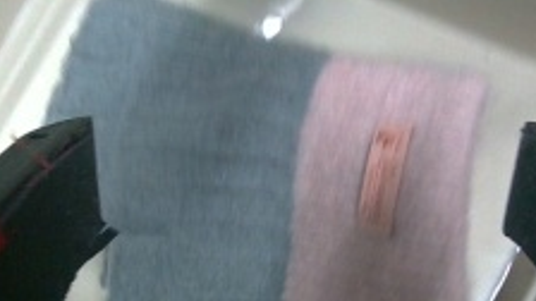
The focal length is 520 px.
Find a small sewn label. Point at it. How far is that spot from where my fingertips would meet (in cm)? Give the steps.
Where the fingertips would meet: at (300, 166), depth ~ 11.4 cm
Small sewn label: at (391, 137), depth ~ 14.6 cm
Ahead = object depth - fingertip depth = 14.6 - 11.4 = 3.2 cm
Right of the fingertips ~ 2.8 cm
Down from the fingertips ~ -0.6 cm
Total distance = sqrt(ahead**2 + right**2 + down**2) = sqrt(3.2**2 + 2.8**2 + (-0.6)**2) = 4.3 cm
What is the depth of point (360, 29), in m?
0.198
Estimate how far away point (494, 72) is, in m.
0.184
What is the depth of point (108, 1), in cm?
19.6
